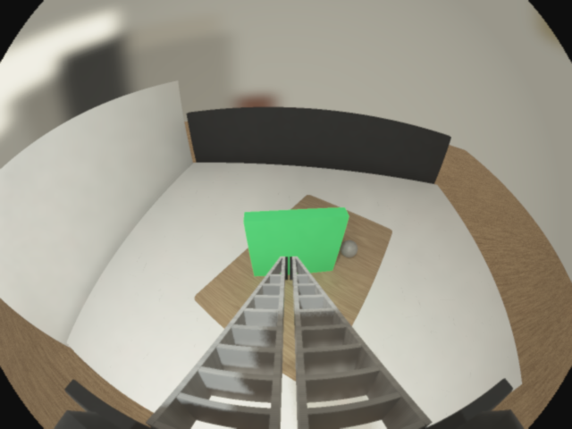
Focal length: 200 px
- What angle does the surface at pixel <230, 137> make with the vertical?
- 0°
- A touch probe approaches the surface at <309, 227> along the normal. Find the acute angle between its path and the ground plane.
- 0°
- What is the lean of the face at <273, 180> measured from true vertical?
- 90°
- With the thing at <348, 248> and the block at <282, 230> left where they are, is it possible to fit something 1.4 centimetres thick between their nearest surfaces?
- Yes
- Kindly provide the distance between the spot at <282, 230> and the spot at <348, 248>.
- 17.7 centimetres
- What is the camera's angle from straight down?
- 49°
